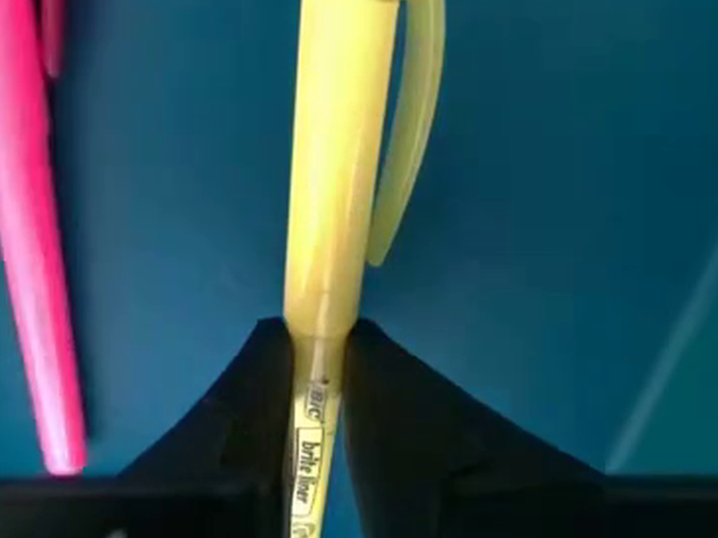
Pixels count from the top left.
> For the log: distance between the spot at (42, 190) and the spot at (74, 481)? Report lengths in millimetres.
78
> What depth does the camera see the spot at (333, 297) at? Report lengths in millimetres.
93
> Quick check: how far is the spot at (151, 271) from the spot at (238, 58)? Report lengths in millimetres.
43
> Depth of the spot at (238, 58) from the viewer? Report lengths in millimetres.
96
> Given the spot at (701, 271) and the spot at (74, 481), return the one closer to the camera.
spot at (74, 481)
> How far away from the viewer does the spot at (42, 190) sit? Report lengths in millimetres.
99
